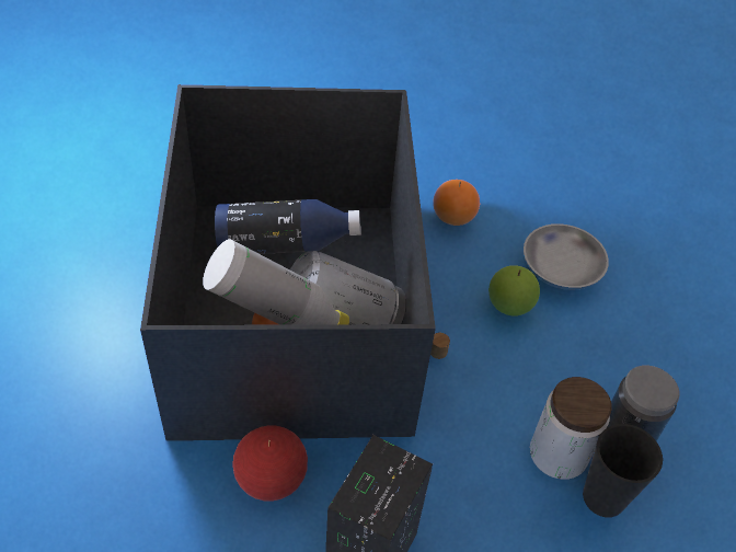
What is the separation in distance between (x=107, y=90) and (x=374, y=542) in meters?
0.96

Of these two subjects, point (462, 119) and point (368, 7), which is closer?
point (462, 119)

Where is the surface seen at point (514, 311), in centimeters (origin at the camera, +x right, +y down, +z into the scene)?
(19.8, 4.8, 117.0)

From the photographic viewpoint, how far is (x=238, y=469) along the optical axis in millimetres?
967

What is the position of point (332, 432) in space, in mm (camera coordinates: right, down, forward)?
(-43, 188, 1052)

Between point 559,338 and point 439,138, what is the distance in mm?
432

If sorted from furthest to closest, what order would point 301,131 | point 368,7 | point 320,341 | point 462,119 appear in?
1. point 368,7
2. point 462,119
3. point 301,131
4. point 320,341

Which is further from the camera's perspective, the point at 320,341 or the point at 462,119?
the point at 462,119

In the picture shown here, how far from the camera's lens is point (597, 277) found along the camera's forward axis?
1.23 metres

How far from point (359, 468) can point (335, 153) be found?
52.8 cm

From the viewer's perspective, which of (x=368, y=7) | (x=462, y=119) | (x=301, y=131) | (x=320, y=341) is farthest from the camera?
(x=368, y=7)

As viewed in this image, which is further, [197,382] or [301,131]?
[301,131]

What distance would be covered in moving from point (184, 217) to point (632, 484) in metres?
0.65

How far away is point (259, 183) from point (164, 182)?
10.41 inches

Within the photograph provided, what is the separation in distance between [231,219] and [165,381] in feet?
0.68

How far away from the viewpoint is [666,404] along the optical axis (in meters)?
0.97

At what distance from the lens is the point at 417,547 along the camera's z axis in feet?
3.21

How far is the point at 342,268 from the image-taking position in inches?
41.75

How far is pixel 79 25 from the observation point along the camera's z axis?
5.197 feet

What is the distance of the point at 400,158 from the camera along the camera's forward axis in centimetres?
118.4

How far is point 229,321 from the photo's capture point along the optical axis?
116.6 centimetres

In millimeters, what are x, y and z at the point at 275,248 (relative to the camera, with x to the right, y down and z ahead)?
(-111, -33, 1044)

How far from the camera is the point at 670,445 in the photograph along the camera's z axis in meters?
1.08
